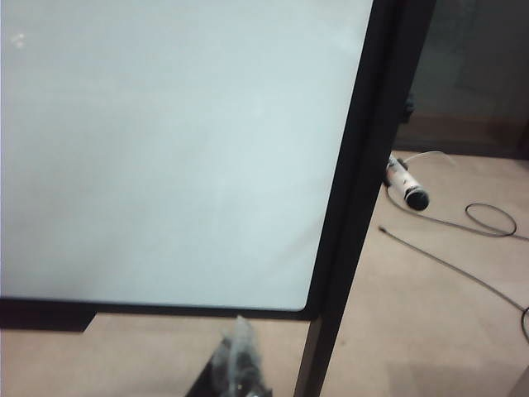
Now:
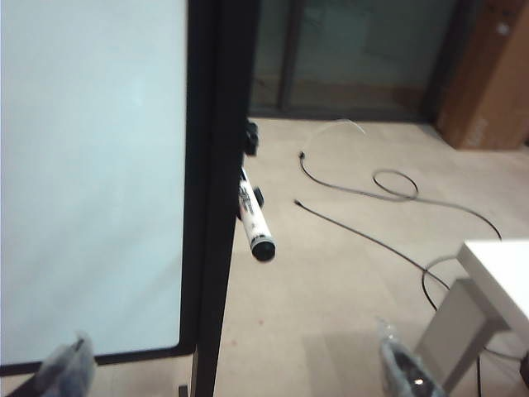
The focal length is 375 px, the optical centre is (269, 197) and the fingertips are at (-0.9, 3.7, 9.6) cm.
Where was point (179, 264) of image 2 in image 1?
[319, 224]
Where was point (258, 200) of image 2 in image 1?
[403, 166]
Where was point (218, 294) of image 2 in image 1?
[351, 257]
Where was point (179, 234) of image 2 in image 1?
[325, 195]
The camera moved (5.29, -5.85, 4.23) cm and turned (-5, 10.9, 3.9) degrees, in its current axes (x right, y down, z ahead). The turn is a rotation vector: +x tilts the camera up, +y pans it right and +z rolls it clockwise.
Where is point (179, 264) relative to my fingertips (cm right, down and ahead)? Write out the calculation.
Match in image 1: (319, 224)
Lens distortion: small
With the camera's turn undone = (319, 224) rotated by (5, -10.9, -3.9) degrees = (248, 190)
Parallax in y = 190 - 264 = -74 px
Pixels from centre = 190 - 197 = -7 px
Depth = (focal length · move down - pixels from centre · move ahead) / parallax = (375 · (-5.85) - (-7) · 4.23) / (-74) = (-2193.75 - (-29.61)) / (-74) = -2164.14 / (-74) = 29.2 cm
Right of the camera = (x - centre x) · depth / focal length = (179 - 269) · 29.2 / 375 = -7.0 cm
Down from the camera = (y - centre y) · depth / focal length = (264 - 197) · 29.2 / 375 = 5.2 cm
Offset = (right, down, depth) - fingertips = (-7.0, 5.2, 29.2) - (-0.9, 3.7, 9.6) = (-6.1, 1.5, 19.6) cm
If I closed now, would that point be between the fingertips? no
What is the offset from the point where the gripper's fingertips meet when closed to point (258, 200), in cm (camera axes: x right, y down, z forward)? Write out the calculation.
Match in image 1: (403, 166)
Lens distortion: small
With the camera's turn undone = (403, 166) rotated by (5, -10.9, -3.9) degrees = (325, 129)
Parallax in y = 129 - 200 = -71 px
Pixels from centre = 129 - 197 = -68 px
Depth = (focal length · move down - pixels from centre · move ahead) / parallax = (375 · (-5.85) - (-68) · 4.23) / (-71) = (-2193.75 - (-287.64)) / (-71) = -1906.11 / (-71) = 26.8 cm
Right of the camera = (x - centre x) · depth / focal length = (258 - 269) · 26.8 / 375 = -0.8 cm
Down from the camera = (y - centre y) · depth / focal length = (200 - 197) · 26.8 / 375 = 0.2 cm
Offset = (right, down, depth) - fingertips = (-0.8, 0.2, 26.8) - (-0.9, 3.7, 9.6) = (0.1, -3.5, 17.2) cm
If I closed now, would that point be between the fingertips? no
